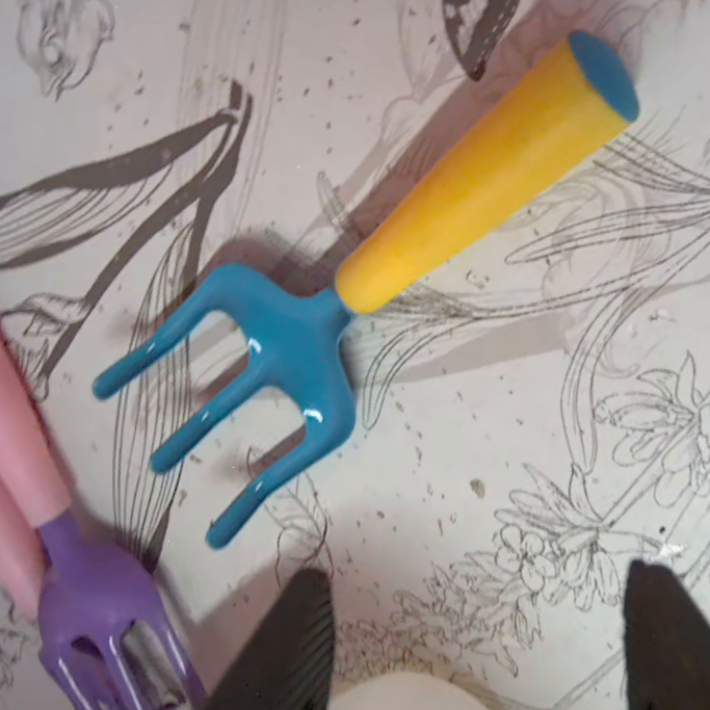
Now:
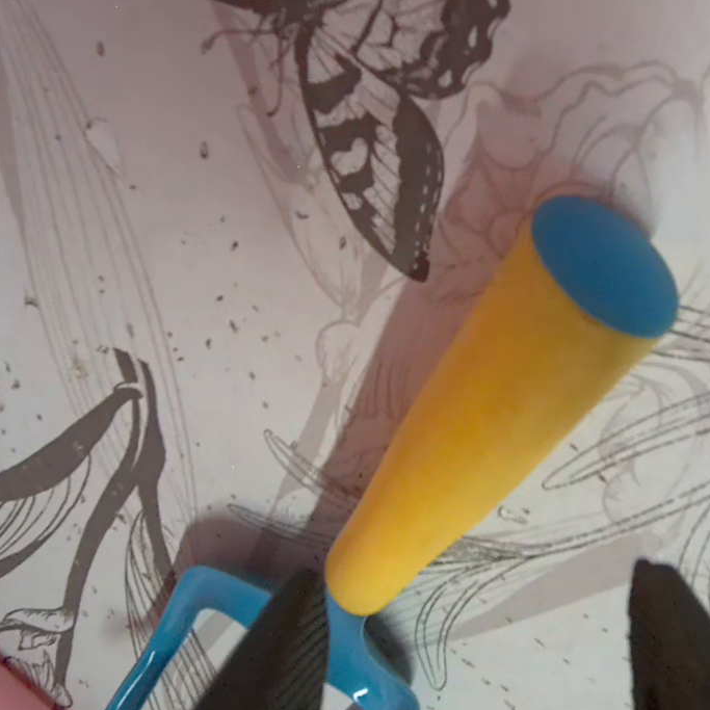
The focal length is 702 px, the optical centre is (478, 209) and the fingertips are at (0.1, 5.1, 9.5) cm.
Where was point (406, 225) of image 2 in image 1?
[480, 37]
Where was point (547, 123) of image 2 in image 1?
out of view
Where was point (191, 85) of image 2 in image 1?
out of view
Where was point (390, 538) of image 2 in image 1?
[402, 239]
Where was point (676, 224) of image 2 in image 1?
[650, 80]
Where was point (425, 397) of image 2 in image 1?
[454, 149]
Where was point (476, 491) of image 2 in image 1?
[480, 204]
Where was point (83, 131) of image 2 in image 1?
out of view
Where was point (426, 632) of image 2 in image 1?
[377, 372]
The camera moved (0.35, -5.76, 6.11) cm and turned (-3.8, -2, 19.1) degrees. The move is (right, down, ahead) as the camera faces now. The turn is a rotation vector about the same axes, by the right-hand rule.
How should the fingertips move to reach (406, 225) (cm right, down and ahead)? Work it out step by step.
Match in image 1: (480, 37)
Lens distortion: small, but non-square pixels can throw off triangulation
Estimated depth ≈ 12.7 cm
Right of the camera = (x - centre x) · depth / focal length = (406 - 478) · 12.7 / 702 = -1.3 cm
Down from the camera = (y - centre y) · depth / focal length = (225 - 209) · 12.7 / 702 = 0.3 cm
From the fingertips = (right, down, depth) - fingertips = (-1.3, 0.3, 12.7) - (0.1, 5.1, 9.5) = (-1.4, -4.8, 3.2) cm
If I closed now, would that point be between the fingertips? no
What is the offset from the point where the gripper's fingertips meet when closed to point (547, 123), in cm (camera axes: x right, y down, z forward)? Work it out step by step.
Match in image 1: out of view, so can't triangulate
Estimated depth ≈ 11.2 cm
Right of the camera = (x - centre x) · depth / focal length = (547 - 478) · 11.2 / 702 = 1.1 cm
Down from the camera = (y - centre y) · depth / focal length = (123 - 209) · 11.2 / 702 = -1.4 cm
From the fingertips = (right, down, depth) - fingertips = (1.1, -1.4, 11.2) - (0.1, 5.1, 9.5) = (1.0, -6.5, 1.7) cm
If I closed now, would that point be between the fingertips? no
